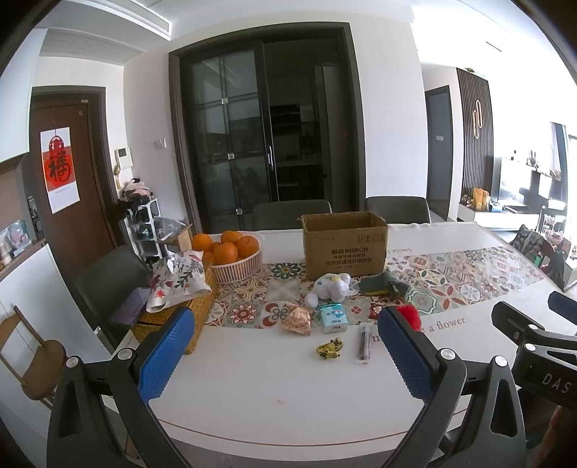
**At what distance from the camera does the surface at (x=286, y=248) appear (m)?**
0.836 m

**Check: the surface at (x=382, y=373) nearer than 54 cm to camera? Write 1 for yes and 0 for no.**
1

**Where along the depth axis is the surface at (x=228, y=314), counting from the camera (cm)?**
52.9 cm

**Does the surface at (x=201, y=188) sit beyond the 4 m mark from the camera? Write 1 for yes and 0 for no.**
0

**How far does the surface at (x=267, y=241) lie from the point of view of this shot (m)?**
0.912 m

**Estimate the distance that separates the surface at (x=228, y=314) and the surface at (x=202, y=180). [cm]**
164.5 cm

